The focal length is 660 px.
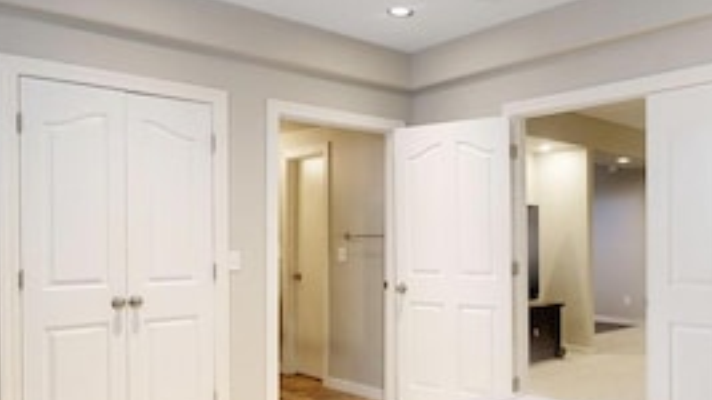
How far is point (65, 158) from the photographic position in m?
3.53

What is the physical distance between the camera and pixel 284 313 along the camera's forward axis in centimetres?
626

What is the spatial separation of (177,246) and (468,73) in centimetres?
206

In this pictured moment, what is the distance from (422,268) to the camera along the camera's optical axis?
4434 mm

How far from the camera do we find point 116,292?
3.62 metres

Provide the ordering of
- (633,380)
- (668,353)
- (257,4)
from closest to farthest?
(668,353)
(257,4)
(633,380)

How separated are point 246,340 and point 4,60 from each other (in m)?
1.86

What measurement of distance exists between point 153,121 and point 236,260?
2.90 feet

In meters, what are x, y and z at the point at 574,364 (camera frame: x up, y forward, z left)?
(-1.66, 6.26, -2.22)

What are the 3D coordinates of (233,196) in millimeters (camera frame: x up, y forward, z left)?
(10, 4017, 668)

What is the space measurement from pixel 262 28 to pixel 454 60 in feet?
4.00

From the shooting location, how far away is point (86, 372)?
352 centimetres

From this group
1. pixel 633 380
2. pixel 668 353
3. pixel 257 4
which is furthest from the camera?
pixel 633 380

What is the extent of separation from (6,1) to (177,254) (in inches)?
55.4

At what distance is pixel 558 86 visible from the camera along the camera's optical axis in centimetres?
375

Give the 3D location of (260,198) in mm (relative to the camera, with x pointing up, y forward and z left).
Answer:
(-4, 4119, 532)

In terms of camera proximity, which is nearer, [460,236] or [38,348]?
[38,348]

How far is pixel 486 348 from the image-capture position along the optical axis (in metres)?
3.97

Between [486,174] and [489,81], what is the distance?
637mm

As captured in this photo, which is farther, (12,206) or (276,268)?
(276,268)

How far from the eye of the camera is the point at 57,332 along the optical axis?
3.47 metres

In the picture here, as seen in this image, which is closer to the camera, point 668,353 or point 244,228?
point 668,353

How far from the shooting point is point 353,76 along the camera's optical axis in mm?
4433
